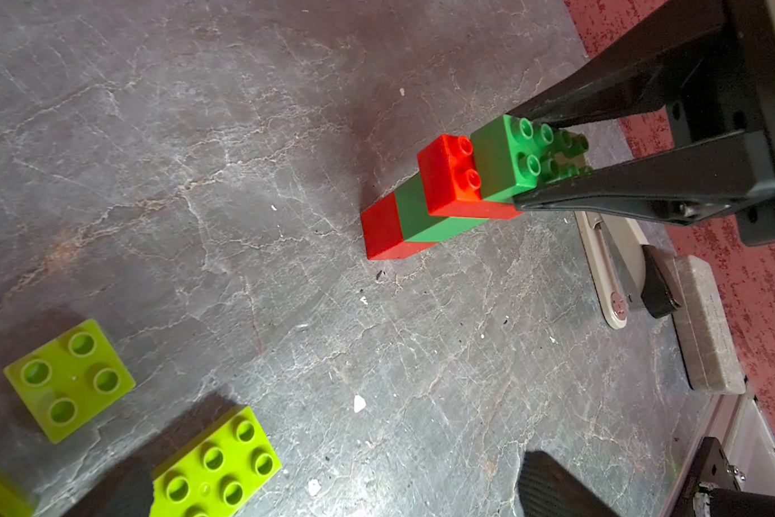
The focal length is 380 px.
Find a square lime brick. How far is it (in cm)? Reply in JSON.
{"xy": [72, 377], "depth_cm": 14.4}
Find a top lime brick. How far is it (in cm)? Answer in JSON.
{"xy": [211, 477], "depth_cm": 16.0}
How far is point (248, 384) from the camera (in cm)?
19.7
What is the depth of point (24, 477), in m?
0.144
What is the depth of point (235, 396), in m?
0.192
